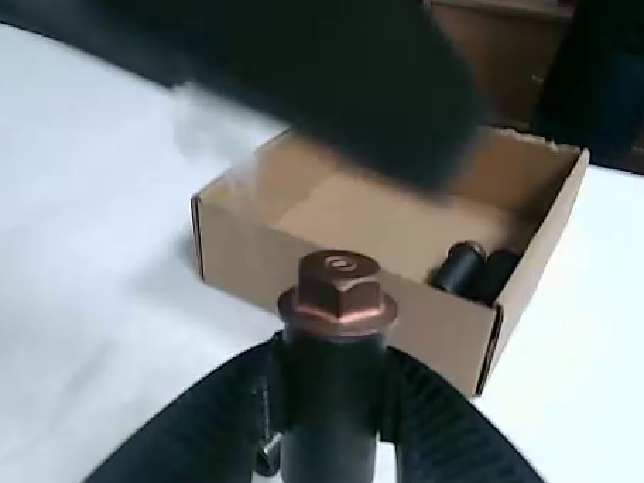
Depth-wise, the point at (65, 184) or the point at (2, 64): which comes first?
The point at (65, 184).
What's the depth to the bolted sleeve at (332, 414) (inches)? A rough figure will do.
5 inches.
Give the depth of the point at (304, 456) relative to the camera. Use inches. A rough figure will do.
5 inches.
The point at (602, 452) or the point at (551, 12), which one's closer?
The point at (602, 452).
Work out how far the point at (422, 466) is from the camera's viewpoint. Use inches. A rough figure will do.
4 inches.
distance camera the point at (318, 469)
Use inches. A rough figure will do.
5 inches.
